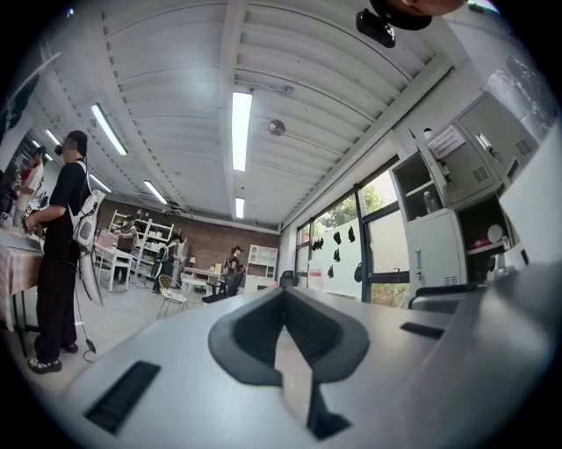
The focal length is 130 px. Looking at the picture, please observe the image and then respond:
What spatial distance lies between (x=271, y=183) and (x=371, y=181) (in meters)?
1.893

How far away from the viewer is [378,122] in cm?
117.9

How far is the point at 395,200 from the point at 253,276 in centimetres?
398.9

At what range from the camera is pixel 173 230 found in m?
3.598

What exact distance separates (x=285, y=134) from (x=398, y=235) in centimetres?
193.8

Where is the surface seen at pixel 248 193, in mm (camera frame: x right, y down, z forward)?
(-806, -770, 3168)

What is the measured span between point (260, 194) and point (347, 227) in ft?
6.882

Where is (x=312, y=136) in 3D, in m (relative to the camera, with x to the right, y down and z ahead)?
(0.428, -1.243, 1.638)

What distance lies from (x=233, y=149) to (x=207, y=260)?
12.106 ft

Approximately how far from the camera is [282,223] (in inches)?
186.90

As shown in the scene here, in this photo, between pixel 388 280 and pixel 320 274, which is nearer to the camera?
pixel 388 280

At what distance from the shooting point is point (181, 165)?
227.1cm

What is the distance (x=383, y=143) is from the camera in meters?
1.247

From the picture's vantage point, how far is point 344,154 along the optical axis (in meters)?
1.853

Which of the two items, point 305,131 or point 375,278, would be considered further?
point 305,131

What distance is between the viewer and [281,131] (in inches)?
49.64

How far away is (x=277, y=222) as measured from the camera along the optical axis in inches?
188.62

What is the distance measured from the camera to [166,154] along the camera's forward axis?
1951 mm

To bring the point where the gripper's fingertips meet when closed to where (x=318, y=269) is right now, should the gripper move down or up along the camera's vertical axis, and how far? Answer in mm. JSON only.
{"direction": "down", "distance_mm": 604}

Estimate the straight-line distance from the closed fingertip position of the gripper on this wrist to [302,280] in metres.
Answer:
3.491

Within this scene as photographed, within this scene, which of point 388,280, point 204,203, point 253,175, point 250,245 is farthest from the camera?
point 250,245

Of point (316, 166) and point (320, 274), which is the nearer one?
point (320, 274)

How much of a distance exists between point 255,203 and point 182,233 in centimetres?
283.8

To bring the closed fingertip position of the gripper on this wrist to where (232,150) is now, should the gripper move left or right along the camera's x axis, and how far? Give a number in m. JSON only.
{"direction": "left", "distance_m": 0.661}

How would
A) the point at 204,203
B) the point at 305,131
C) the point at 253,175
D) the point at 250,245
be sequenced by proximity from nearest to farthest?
the point at 305,131
the point at 253,175
the point at 204,203
the point at 250,245

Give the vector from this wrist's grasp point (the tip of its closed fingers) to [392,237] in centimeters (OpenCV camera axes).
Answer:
(130.4, 9.8, 119.7)

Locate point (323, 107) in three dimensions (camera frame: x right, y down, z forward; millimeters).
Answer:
(496, -1394, 1229)
